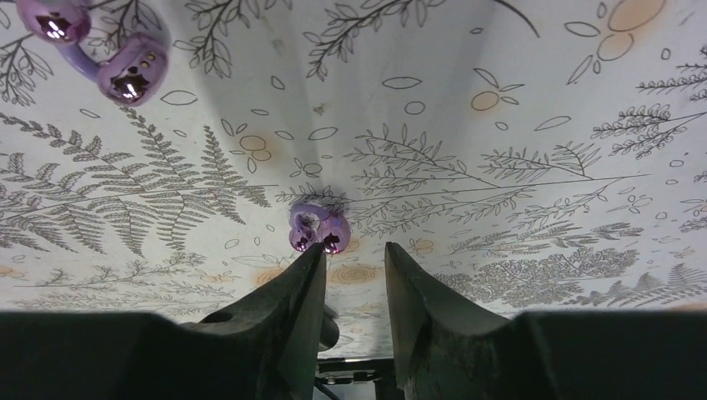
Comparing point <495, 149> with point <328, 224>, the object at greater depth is point <328, 224>.
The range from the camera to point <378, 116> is 118 mm.
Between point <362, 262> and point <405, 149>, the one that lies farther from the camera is point <362, 262>.
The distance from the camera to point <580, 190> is 160 mm.
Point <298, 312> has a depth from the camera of 79 mm.
